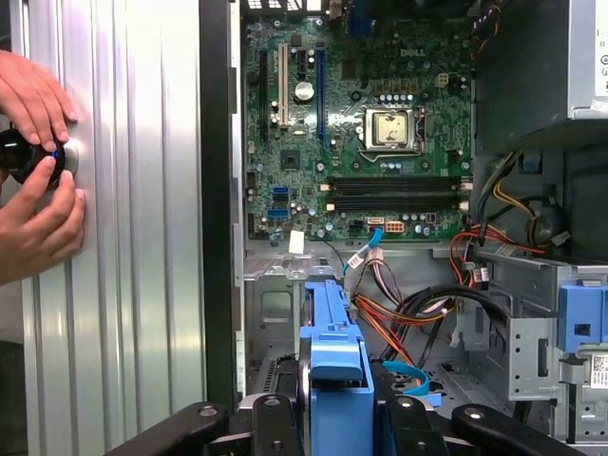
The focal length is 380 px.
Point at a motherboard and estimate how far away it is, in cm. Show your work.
Position in the image: (357, 121)
Edges: (358, 35), (358, 238)
Size in the image = 238 − 35 = 203 px
True size ≈ 22.1 cm
Distance from the camera = focal length × true size / size in the image = 380 × 22.1 / 203 = 41.4 cm
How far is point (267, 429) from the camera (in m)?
0.093
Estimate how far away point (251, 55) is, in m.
0.407
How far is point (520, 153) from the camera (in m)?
0.392
